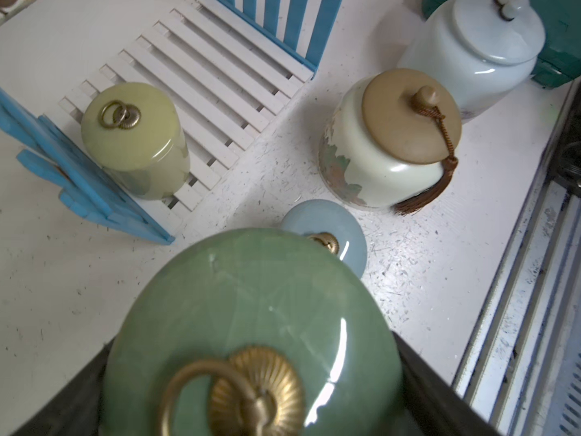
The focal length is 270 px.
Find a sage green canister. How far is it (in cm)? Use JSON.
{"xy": [247, 307], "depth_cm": 6.6}
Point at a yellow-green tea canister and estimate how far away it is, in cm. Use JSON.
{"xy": [134, 137], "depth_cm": 22.0}
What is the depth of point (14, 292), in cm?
28.0
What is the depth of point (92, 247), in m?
0.298
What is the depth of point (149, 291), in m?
0.070
